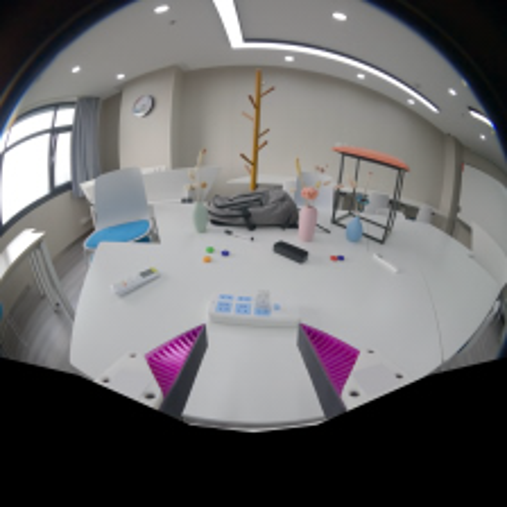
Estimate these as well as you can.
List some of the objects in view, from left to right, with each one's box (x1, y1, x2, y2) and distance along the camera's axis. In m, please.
- blue white chair: [84, 167, 152, 254], 1.136 m
- white remote control: [111, 267, 161, 297], 0.486 m
- round wall clock: [131, 95, 154, 118], 1.850 m
- green vase: [192, 201, 208, 233], 0.863 m
- gray backpack: [208, 190, 299, 231], 0.954 m
- white power strip: [208, 290, 299, 326], 0.451 m
- wooden coat rack: [240, 70, 274, 190], 1.402 m
- blue white chair: [294, 172, 333, 213], 1.844 m
- pink vase: [299, 206, 317, 242], 0.822 m
- blue vase: [346, 217, 362, 242], 0.872 m
- blue white chair: [364, 190, 389, 215], 2.293 m

